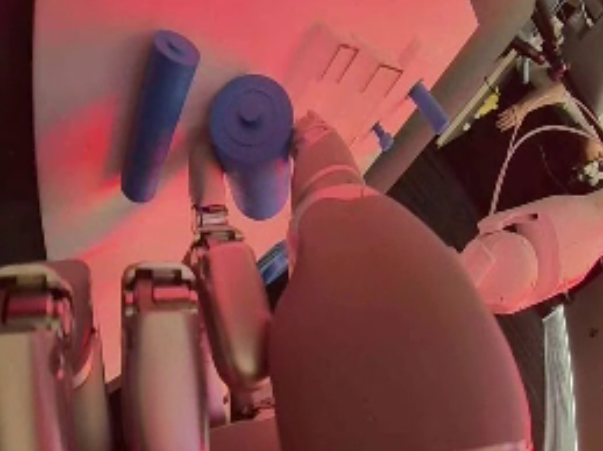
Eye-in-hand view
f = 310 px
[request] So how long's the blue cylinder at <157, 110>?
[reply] about 0.049 m
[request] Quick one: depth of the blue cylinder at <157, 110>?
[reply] about 0.084 m
